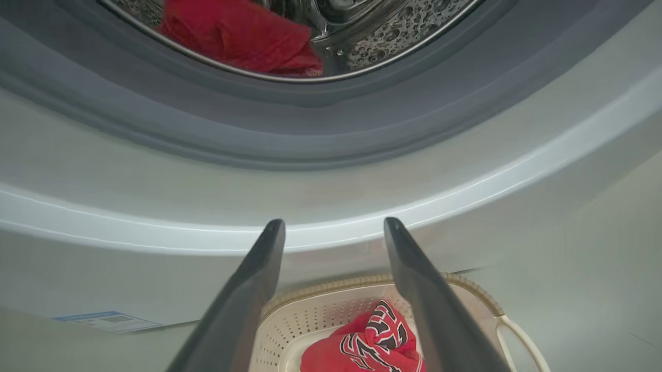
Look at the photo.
> In this image, is the surface at (572, 96) over 8.6 cm away from the camera? Return a boolean.
True
